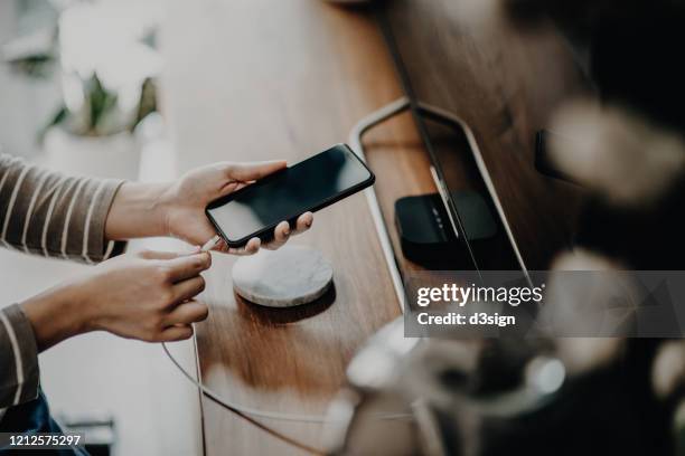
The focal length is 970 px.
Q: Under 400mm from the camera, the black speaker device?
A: no
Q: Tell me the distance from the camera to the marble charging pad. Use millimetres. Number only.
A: 893
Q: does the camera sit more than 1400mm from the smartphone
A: no
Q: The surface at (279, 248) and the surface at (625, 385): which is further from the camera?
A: surface at (279, 248)
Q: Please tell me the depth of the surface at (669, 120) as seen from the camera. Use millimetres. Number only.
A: 618
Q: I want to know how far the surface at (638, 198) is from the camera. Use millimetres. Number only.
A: 648
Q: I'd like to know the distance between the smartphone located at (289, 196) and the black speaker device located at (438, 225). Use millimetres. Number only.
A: 148
